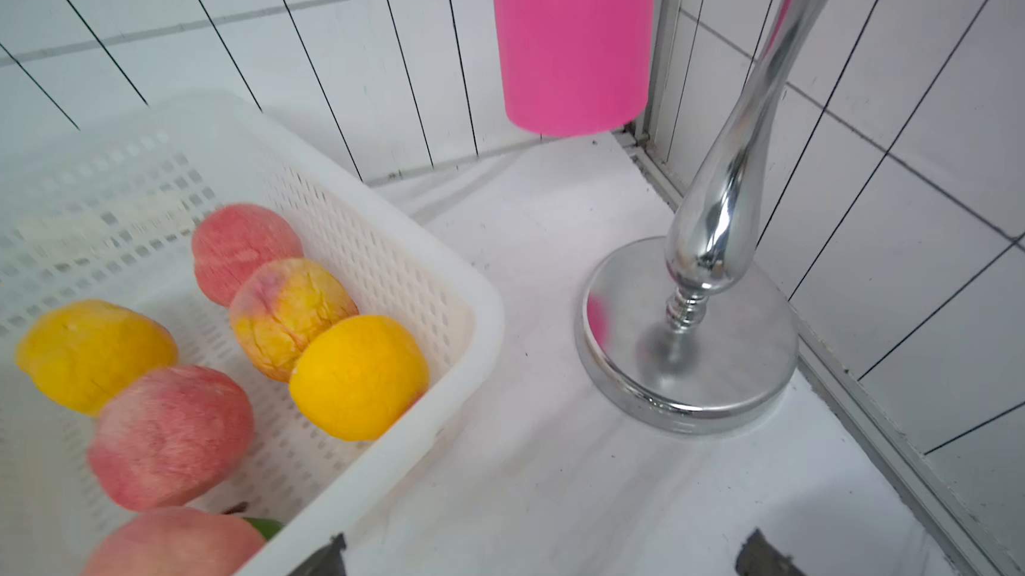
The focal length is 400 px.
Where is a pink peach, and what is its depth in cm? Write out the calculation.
Location: (172, 437)
Edges: (135, 382), (207, 491)
Apparent size = sqrt((207 - 135)**2 + (491 - 382)**2) = 131 px
Actual size ~ 6.6 cm
Distance from the camera = focal length * actual size / apparent size = 400 * 6.6 / 131 = 20.2 cm
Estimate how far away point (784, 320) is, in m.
0.262
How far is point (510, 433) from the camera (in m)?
0.251
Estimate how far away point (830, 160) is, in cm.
26.4
